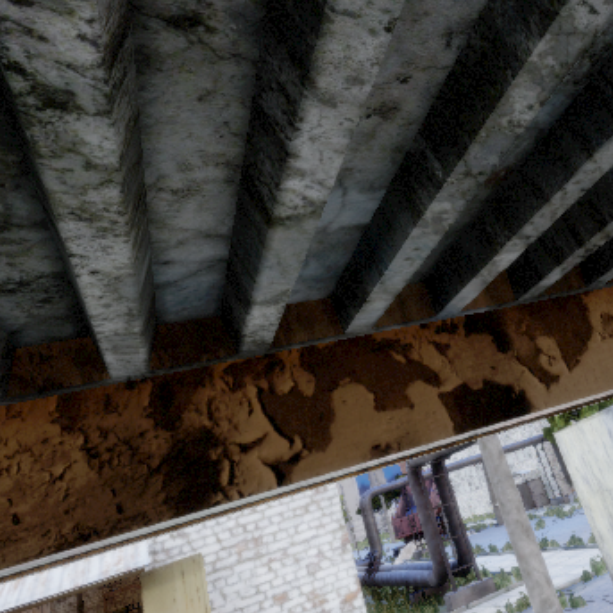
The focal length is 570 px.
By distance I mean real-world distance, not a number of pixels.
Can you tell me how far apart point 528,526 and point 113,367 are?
9.03 m

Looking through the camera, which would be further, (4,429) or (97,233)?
(4,429)

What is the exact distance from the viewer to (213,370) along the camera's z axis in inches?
110

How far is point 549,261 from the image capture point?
278 centimetres

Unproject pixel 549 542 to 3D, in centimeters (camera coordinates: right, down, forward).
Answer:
(1114, 1063, 2576)

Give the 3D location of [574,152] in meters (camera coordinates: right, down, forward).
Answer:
(0.91, -0.52, 1.78)

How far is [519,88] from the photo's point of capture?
132cm

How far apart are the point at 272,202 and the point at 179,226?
1.44ft

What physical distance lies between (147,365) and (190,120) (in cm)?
139

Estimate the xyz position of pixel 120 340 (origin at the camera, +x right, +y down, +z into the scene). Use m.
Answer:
(-0.66, 0.11, 2.26)

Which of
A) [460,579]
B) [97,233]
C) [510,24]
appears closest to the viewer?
[510,24]

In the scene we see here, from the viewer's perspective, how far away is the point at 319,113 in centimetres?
127

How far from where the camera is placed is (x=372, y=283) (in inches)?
93.9

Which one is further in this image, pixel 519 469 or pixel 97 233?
pixel 519 469

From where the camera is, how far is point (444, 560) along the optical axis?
20.7 metres

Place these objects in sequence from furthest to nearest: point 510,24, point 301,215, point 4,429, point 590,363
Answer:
1. point 590,363
2. point 4,429
3. point 301,215
4. point 510,24

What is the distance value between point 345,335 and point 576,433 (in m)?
3.65

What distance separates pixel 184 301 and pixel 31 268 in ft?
2.09

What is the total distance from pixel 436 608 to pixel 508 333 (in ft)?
68.3

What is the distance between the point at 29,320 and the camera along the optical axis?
2.32 meters

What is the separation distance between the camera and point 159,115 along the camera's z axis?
1.42 metres

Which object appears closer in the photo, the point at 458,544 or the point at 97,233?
the point at 97,233

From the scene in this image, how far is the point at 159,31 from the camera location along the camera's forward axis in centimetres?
118
